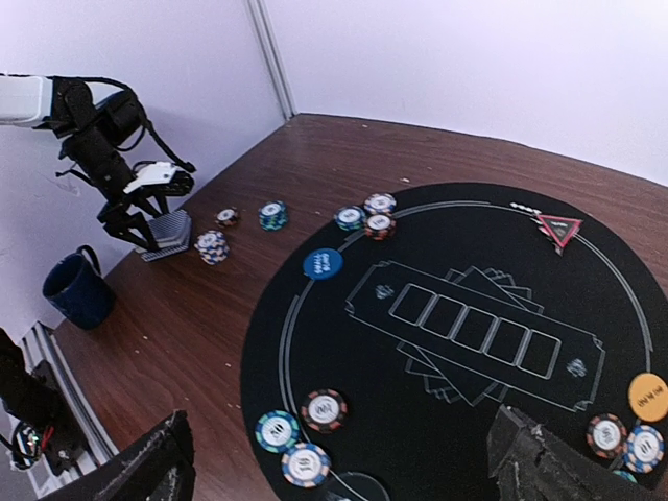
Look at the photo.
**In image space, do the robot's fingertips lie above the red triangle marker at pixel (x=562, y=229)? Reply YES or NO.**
NO.

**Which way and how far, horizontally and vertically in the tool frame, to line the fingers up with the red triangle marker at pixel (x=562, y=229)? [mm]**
273 millimetres to the right / 44 millimetres down.

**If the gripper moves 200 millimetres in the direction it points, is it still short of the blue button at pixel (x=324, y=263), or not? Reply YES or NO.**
YES.

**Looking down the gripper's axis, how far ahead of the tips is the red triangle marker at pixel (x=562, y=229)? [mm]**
295 millimetres.

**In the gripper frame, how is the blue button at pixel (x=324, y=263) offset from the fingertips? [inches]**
0.8 inches to the left / 4.0 inches down / 12.7 inches forward.

